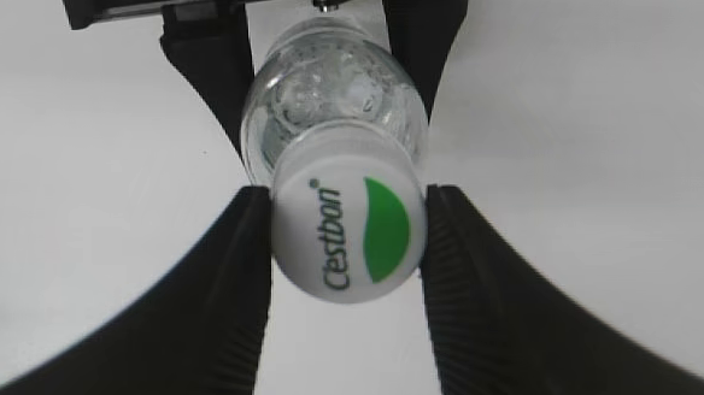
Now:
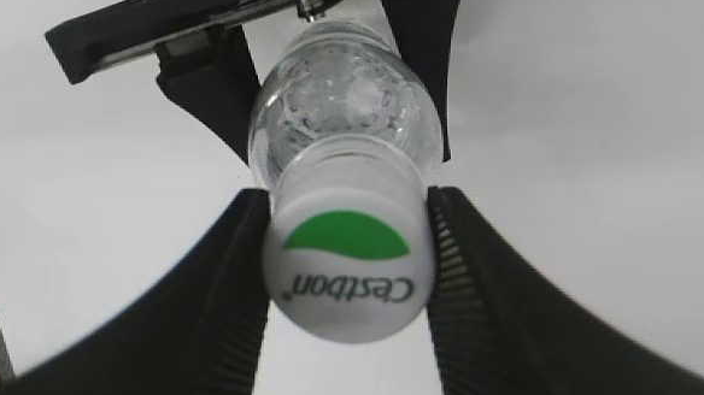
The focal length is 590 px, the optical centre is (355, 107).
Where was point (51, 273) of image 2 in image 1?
out of view
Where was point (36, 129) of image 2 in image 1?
[13, 67]
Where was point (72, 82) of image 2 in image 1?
[73, 27]
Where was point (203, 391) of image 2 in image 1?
on the gripper
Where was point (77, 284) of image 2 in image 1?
[24, 231]
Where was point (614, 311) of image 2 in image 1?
hidden
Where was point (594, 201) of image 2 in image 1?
[545, 236]
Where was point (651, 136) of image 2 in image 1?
[608, 184]
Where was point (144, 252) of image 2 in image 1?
[99, 210]
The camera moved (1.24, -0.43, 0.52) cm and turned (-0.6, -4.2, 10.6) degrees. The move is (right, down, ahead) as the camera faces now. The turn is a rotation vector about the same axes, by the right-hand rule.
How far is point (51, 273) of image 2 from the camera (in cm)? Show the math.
Match in image 1: out of view, so can't triangulate
Depth ≈ 29.5 cm
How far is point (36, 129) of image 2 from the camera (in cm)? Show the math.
Match in image 1: (13, 67)
Lens distortion: small
Without the rotation = (13, 67) rotated by (0.6, 4.2, -10.6) degrees = (66, 120)
Shift in x = 66 - 36 = 30 px
Pixels from centre = 66 - 355 = -289 px
Depth = (focal length · move right - pixels from centre · move ahead) / shift = (590 · 1.24 - (-289) · 0.52) / 30 = (731.6 - (-150.28)) / 30 = 881.88 / 30 = 29.4 cm
